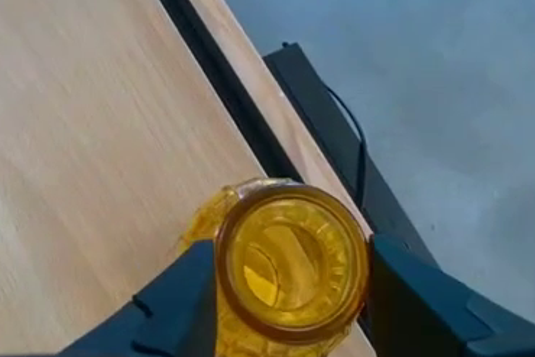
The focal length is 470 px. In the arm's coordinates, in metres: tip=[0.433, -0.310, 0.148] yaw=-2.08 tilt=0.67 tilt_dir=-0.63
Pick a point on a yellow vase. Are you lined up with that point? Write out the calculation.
Yellow vase: at (282, 229)
Going straight down, the gripper lands at: (291, 259)
Gap right in the image ~ -0.003 m
Gap up in the image ~ 0.007 m
Image right, in the arm's axes = (cos(yaw), sin(yaw)) = (cos(-2.08), sin(-2.08)) = (-0.487, -0.873)
Image up, in the arm's axes = (-sin(yaw), cos(yaw)) = (0.873, -0.487)
Move = gap right * image right + gap up * image up = -0.003 * (-0.487, -0.873) + 0.007 * (0.873, -0.487) = (0.008, -0.001) m
Target = tip + move = (0.433, -0.310) + (0.008, -0.001) = (0.441, -0.311) m
Distance to move = sqrt(0.008**2 + (-0.001)**2) = 0.008 m
Lined up (within 0.02 m)? 0.008 < 0.02, so yes
